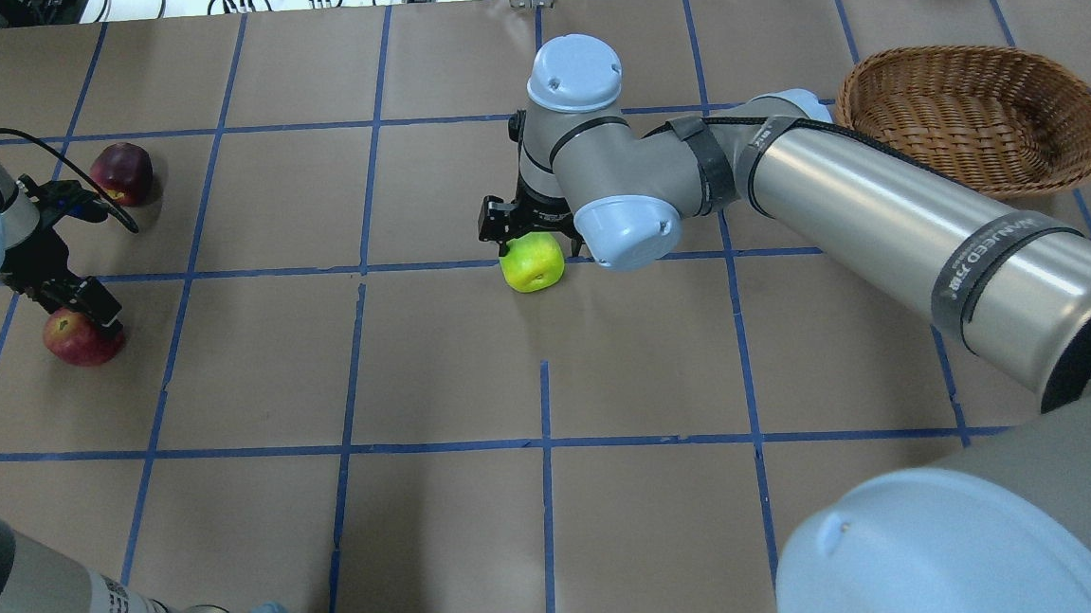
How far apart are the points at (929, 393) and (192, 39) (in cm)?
119.8
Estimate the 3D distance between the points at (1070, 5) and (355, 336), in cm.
117.8
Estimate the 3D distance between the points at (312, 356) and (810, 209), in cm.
63.8
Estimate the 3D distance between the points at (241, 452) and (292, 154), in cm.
43.3
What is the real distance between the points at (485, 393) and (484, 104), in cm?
44.2
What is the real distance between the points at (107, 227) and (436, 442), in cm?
57.7
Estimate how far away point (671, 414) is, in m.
0.794
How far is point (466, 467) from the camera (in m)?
0.777
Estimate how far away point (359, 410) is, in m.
0.815
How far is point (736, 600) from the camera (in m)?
0.705
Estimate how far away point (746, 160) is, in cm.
51.0
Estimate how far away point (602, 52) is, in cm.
54.7
